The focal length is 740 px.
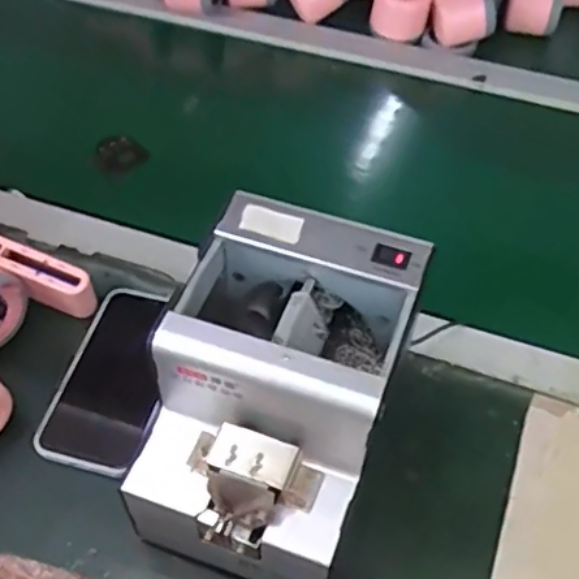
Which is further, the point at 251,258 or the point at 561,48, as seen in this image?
the point at 561,48

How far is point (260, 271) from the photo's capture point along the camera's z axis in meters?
0.447

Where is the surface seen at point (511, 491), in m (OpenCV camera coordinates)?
(0.148, 0.134, 0.484)

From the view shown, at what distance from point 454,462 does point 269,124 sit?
555mm

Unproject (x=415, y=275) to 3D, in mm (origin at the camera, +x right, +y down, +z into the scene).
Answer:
(70, -8, 411)

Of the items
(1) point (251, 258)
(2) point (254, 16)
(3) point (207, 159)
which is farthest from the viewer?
(3) point (207, 159)

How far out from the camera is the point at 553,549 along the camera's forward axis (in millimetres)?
460

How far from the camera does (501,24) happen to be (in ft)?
2.633

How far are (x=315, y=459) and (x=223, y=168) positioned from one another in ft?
1.963

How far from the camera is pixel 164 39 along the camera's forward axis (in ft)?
2.881

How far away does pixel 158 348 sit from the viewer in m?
0.385

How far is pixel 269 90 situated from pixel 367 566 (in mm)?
631

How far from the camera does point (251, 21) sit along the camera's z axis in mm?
838

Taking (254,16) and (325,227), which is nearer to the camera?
(325,227)

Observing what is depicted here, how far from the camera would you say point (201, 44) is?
0.860 meters

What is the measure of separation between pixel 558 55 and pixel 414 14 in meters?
0.216

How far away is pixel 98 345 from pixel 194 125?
44.1cm

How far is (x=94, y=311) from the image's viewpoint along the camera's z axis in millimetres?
573

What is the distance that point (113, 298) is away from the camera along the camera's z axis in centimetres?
56.5

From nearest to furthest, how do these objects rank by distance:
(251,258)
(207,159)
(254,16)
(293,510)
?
1. (293,510)
2. (251,258)
3. (254,16)
4. (207,159)

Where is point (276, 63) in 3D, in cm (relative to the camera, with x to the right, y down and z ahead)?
(-1.6, -26.4, 88.6)

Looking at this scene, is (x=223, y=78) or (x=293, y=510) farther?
(x=223, y=78)

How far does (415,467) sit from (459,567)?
0.227 ft
